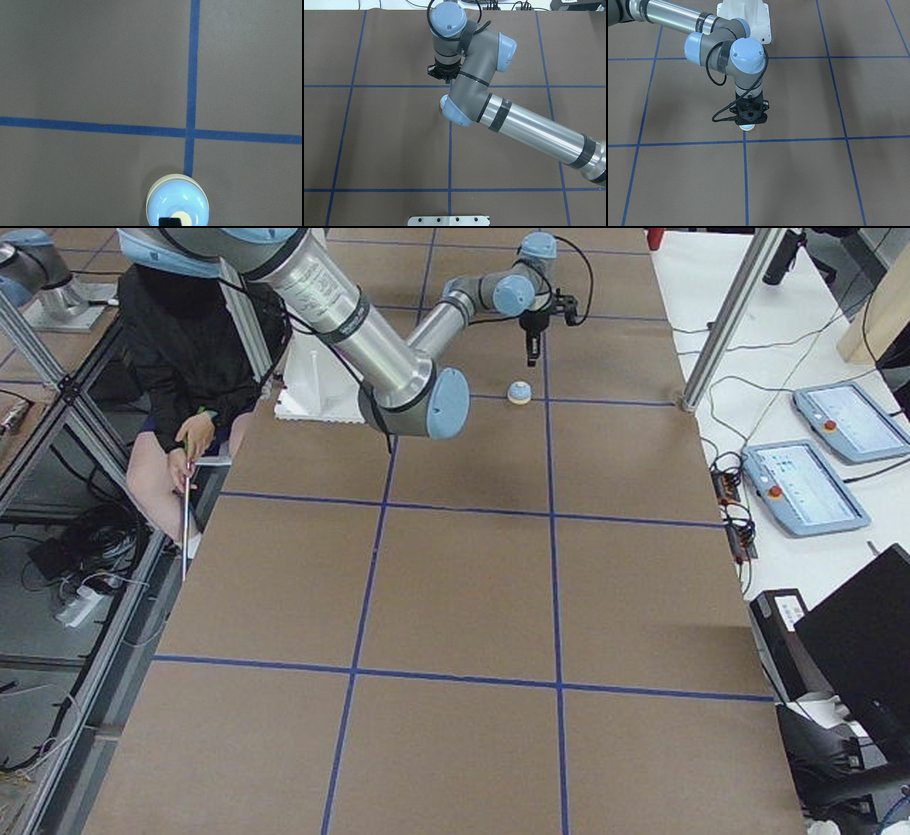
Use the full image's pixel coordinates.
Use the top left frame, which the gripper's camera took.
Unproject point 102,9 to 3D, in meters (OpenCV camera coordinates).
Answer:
(-0.053, -0.111, 0.234)

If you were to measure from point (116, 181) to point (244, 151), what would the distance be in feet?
0.45

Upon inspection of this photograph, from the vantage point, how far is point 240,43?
0.764ft

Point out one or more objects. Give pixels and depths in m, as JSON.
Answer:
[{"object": "cream button", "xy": [185, 217], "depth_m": 0.187}]

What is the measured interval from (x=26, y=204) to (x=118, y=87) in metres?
0.16

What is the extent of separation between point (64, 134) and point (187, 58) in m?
0.15

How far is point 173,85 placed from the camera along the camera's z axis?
232mm

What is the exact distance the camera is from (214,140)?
230 millimetres

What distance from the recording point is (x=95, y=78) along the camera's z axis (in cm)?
23.2

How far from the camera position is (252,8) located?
0.767 feet

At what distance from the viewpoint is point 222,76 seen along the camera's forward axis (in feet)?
0.76

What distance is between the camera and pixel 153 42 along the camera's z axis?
0.23 meters

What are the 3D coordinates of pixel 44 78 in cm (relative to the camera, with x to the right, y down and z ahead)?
(-11.4, -3.7, 23.3)

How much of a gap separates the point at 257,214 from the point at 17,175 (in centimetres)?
25.7

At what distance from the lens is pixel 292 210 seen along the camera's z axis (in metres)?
0.23
